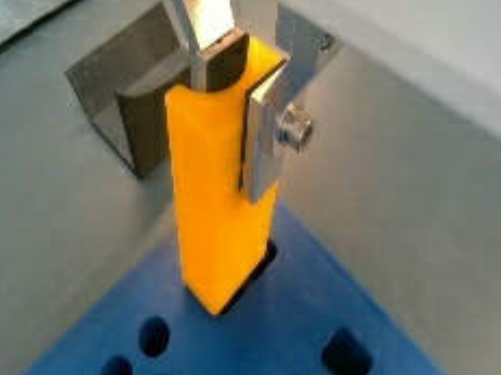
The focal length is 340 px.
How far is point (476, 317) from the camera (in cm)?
24.9
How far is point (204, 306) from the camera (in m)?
0.202
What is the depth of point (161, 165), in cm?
31.6
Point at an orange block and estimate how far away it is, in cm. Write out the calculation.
Position in the image: (224, 237)
Edge pixels: (219, 311), (223, 92)
Size in the image = sqrt((223 - 219)^2 + (311 - 92)^2) = 219 px
Physical size: about 9.9 cm
Depth = focal length * physical size / size in the image = 340 * 9.9 / 219 = 15.4 cm
